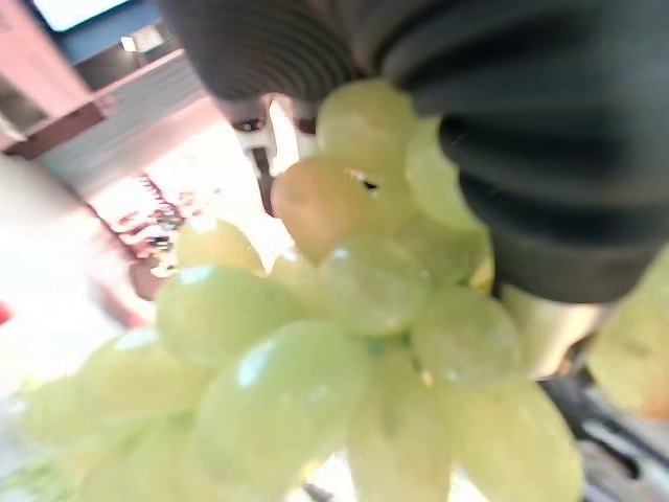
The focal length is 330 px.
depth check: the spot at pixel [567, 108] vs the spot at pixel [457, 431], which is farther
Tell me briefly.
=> The spot at pixel [457, 431], by depth.
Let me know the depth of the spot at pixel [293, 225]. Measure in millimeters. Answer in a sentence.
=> I'd say 86 mm.
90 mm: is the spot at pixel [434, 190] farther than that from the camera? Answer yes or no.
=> no
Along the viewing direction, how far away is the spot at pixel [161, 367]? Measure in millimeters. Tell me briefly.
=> 69 mm from the camera.
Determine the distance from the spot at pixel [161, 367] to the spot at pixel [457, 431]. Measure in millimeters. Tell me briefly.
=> Looks like 65 mm.
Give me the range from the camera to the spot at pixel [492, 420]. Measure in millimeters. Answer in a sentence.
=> The spot at pixel [492, 420] sits about 69 mm away.
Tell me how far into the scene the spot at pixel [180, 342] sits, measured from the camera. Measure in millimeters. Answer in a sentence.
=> That's 68 mm.
